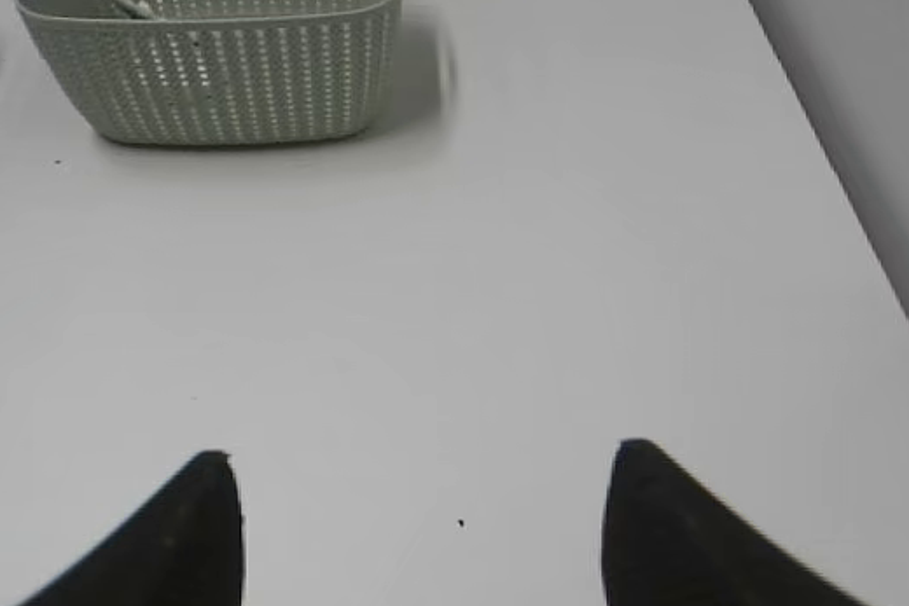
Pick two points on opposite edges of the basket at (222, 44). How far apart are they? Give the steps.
Physical span: about 18.3 cm
Opposite edges: (37, 48), (392, 48)
Span in pixels = 392 - 37 = 355 px
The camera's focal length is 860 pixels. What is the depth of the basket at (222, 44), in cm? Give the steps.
Depth = focal length * physical span / span in pixels = 860 * 18.3 / 355 = 44.3 cm
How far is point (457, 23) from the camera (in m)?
0.58
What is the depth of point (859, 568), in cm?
34.7
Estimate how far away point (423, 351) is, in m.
0.41
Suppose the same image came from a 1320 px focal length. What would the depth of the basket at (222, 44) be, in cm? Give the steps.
Depth = focal length * physical span / span in pixels = 1320 * 18.3 / 355 = 68.0 cm
